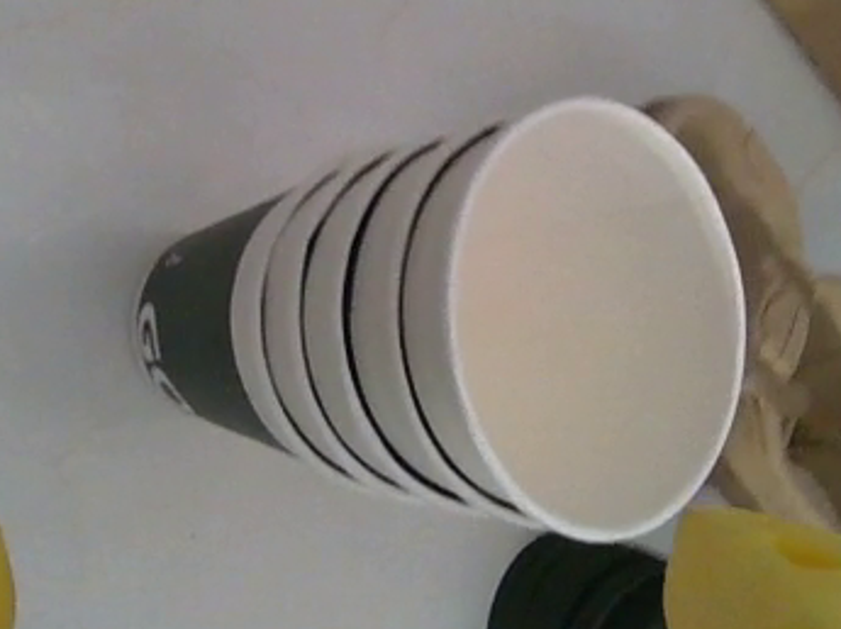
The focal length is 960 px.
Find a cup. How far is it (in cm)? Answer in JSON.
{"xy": [574, 298], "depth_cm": 21.9}
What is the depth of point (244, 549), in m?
0.332
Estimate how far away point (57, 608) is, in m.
0.295
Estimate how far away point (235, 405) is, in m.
0.253
